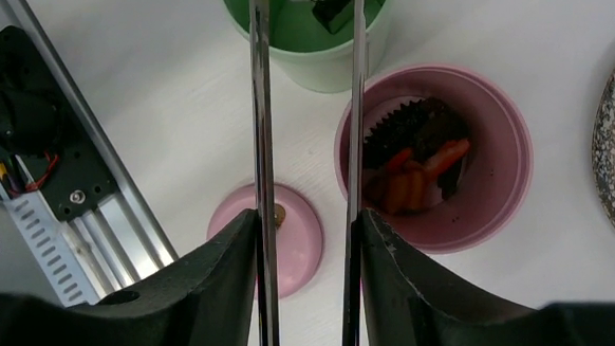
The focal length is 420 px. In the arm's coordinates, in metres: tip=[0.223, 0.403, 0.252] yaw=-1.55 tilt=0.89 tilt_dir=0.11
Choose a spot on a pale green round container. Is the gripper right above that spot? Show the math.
Pale green round container: at (315, 56)
Where the gripper would land: (340, 186)
Gap right in the picture ≈ -0.007 m
Gap up in the picture ≈ 0.079 m
Picture right, in the arm's axes = (cos(yaw), sin(yaw)) = (cos(-1.55), sin(-1.55)) = (0.021, -1.000)
Picture up, in the arm's axes = (-sin(yaw), cos(yaw)) = (1.000, 0.021)
Move = gap right × picture right + gap up × picture up = -0.007 × (0.021, -1.000) + 0.079 × (1.000, 0.021) = (0.079, 0.009) m
Target = tip + move = (0.223, 0.403) + (0.079, 0.009) = (0.302, 0.412) m
Length of the move = √(0.079² + 0.009²) = 0.080 m
Lined up (within 0.02 m)? 0.080 ≥ 0.02, so no
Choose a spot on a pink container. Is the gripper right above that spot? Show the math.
Pink container: at (494, 187)
Where the gripper would land: (340, 186)
Gap right in the picture ≈ 0.105 m
Gap up in the picture ≈ 0.005 m
Picture right, in the arm's axes = (cos(yaw), sin(yaw)) = (cos(-1.55), sin(-1.55)) = (0.021, -1.000)
Picture up, in the arm's axes = (-sin(yaw), cos(yaw)) = (1.000, 0.021)
Move = gap right × picture right + gap up × picture up = 0.105 × (0.021, -1.000) + 0.005 × (1.000, 0.021) = (0.007, -0.105) m
Target = tip + move = (0.223, 0.403) + (0.007, -0.105) = (0.230, 0.298) m
Length of the move = √(0.007² + (-0.105)²) = 0.105 m
Lined up (within 0.02 m)? 0.105 ≥ 0.02, so no
